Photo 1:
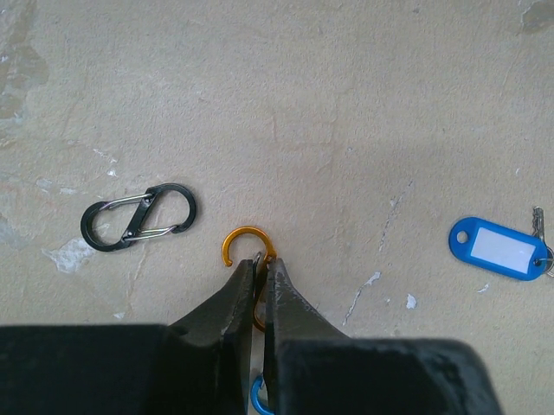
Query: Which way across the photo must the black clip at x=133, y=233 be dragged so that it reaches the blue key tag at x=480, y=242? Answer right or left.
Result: Right.
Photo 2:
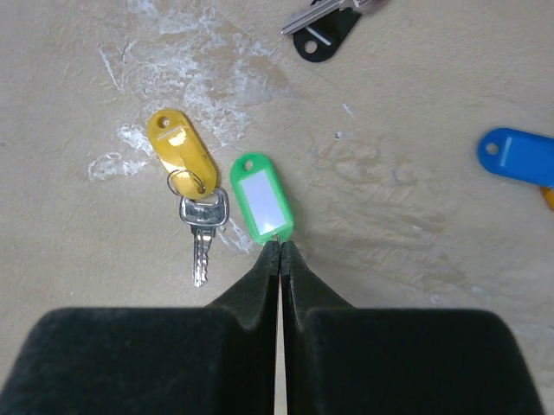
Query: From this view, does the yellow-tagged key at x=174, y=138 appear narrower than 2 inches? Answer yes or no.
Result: Yes.
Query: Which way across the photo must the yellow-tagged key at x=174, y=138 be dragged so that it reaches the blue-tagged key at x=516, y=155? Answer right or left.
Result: Right.
